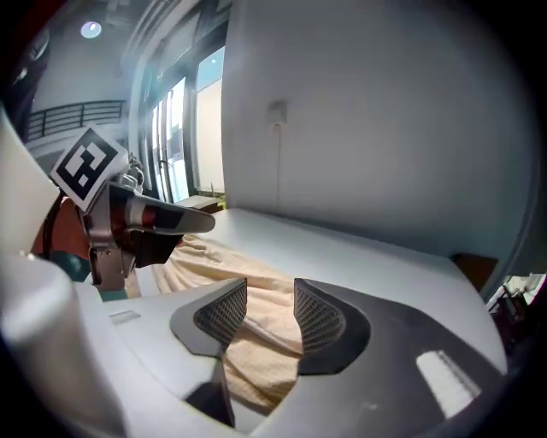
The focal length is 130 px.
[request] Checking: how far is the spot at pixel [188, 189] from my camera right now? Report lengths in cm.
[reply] 143.7 centimetres
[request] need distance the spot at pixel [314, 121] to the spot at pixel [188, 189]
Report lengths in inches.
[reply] 61.5 inches
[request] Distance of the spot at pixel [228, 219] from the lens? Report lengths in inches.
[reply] 26.4 inches
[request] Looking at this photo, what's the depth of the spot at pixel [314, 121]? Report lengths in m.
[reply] 0.488 metres
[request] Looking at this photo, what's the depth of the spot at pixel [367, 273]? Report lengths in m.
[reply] 0.291 metres
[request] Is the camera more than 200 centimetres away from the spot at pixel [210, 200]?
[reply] nope
